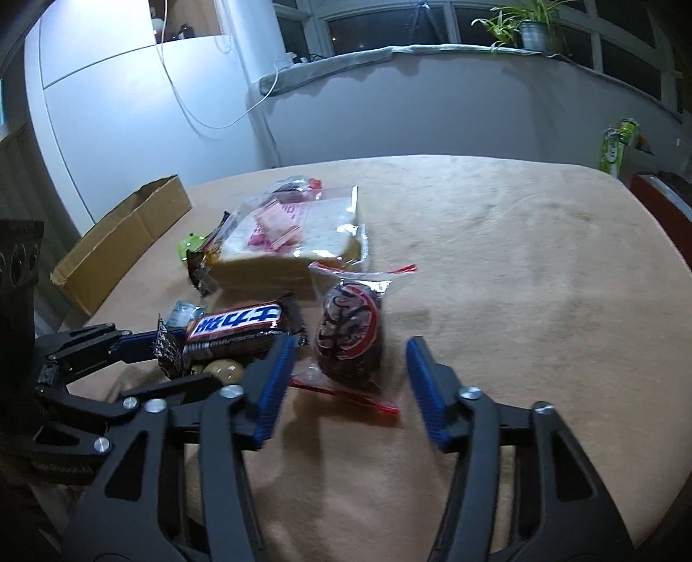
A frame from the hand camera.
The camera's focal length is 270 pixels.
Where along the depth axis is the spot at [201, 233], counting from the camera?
Estimated at 293 mm.

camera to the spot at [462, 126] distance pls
Roughly 600 mm.

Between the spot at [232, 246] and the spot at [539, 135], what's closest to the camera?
Going with the spot at [232, 246].

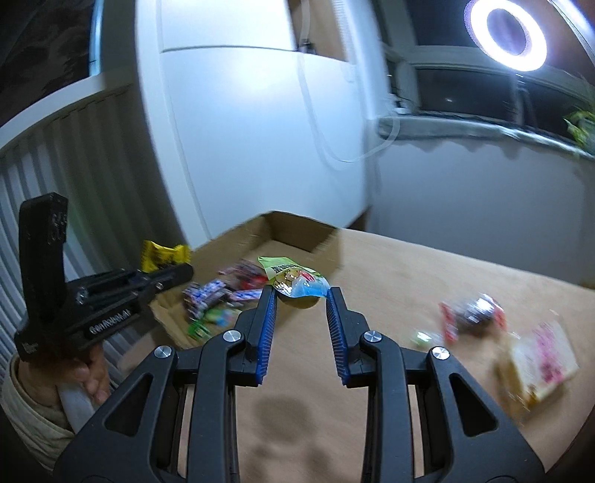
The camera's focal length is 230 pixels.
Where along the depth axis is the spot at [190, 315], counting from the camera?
Estimated at 274 mm.

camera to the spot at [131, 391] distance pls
Roughly 42 mm.

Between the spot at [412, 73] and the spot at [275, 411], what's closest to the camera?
Going with the spot at [275, 411].

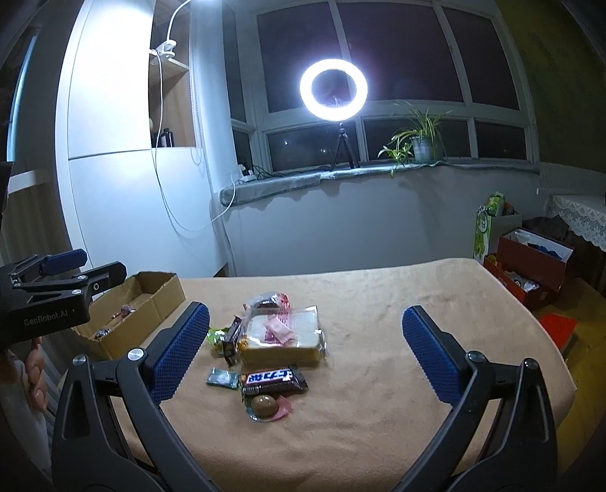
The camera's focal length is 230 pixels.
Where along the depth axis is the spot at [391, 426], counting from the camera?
Estimated at 160 mm.

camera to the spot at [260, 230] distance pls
Roughly 945 mm.

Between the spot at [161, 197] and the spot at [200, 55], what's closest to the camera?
Going with the spot at [161, 197].

